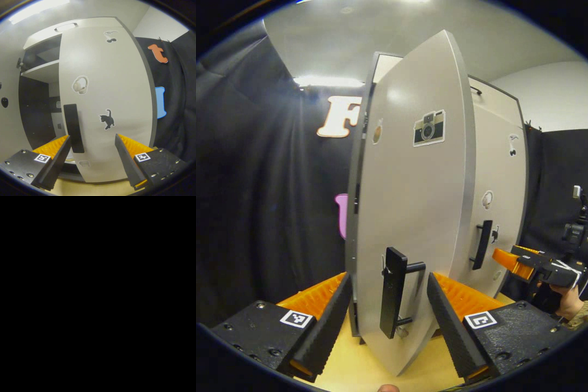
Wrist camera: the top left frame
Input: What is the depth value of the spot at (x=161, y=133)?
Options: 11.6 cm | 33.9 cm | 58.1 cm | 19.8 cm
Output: 58.1 cm
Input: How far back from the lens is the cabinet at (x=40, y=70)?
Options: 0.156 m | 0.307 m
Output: 0.307 m
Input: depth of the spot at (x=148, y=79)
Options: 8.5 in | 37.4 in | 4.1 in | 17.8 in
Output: 8.5 in
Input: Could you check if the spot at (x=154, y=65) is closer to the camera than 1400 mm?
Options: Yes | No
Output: Yes
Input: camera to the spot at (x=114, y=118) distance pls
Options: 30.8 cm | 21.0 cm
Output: 21.0 cm
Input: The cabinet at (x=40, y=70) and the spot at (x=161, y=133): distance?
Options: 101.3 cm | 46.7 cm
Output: 101.3 cm
